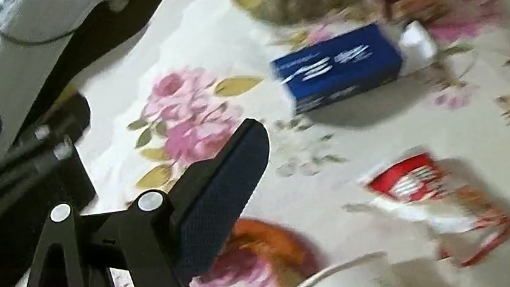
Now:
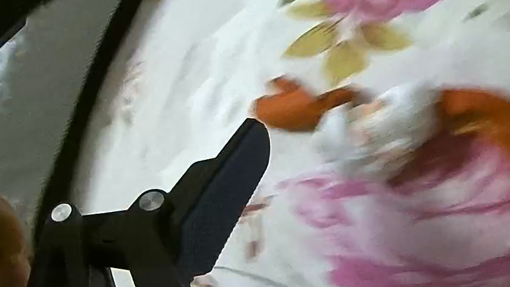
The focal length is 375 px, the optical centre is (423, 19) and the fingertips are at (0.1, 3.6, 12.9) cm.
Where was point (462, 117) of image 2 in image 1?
[243, 238]
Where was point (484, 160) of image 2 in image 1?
[261, 270]
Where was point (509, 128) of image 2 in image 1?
[278, 248]
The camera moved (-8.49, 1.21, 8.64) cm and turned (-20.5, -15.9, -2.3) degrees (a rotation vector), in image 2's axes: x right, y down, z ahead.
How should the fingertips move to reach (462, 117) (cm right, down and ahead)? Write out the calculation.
In image 1: (243, 238)
Lens distortion: too large to triangulate
Depth ~ 19.0 cm
Right of the camera = (x - centre x) * depth / focal length = (462 - 423) * 19.0 / 375 = 2.0 cm
Down from the camera = (y - centre y) * depth / focal length = (117 - 19) * 19.0 / 375 = 5.0 cm
Offset = (right, down, depth) - fingertips = (2.0, 5.0, 19.0) - (0.1, 3.6, 12.9) = (1.9, 1.4, 6.1) cm
Between the fingers? no
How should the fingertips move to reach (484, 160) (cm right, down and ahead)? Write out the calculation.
In image 1: (261, 270)
Lens distortion: too large to triangulate
Depth ~ 18.7 cm
Right of the camera ~ 3.2 cm
Down from the camera ~ 7.5 cm
Offset = (right, down, depth) - fingertips = (3.2, 7.5, 18.7) - (0.1, 3.6, 12.9) = (3.1, 3.9, 5.8) cm
Between the fingers? no
